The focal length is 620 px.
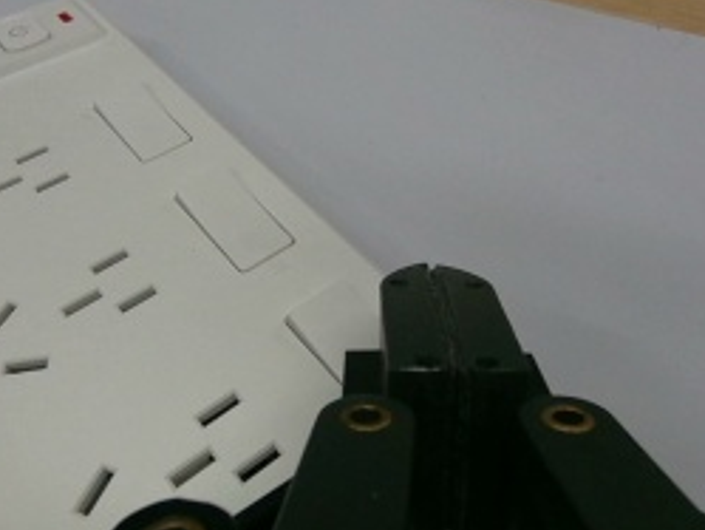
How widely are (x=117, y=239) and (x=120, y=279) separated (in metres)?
0.011

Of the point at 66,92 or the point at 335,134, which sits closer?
the point at 66,92

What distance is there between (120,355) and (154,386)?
10mm

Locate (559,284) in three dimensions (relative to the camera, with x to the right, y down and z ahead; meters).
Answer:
(0.052, 0.005, 0.153)

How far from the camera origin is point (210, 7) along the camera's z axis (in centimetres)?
24.4

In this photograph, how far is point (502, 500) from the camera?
3.09 inches

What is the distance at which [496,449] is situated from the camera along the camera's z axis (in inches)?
3.06

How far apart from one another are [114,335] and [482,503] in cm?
7.6

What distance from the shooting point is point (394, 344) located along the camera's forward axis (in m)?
0.084

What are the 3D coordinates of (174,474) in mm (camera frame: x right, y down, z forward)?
(-29, 35, 102)

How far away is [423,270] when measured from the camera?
4.59 inches

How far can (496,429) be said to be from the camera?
7.8 centimetres

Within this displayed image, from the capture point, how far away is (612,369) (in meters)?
0.137

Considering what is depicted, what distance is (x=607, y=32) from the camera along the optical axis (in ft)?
0.735

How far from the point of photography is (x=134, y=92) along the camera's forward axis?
16.7 cm

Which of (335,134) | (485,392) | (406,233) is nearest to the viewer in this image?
(485,392)

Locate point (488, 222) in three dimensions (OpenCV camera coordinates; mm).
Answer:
(37, -12, 167)

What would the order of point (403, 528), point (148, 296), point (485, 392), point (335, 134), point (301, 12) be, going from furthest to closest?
point (301, 12) > point (335, 134) > point (148, 296) > point (485, 392) > point (403, 528)

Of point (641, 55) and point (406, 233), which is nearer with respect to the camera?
point (406, 233)

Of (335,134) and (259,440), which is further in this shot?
(335,134)

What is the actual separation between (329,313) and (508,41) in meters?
0.150

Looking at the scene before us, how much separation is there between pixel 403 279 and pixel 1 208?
0.094 meters

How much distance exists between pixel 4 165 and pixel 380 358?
11.4 centimetres
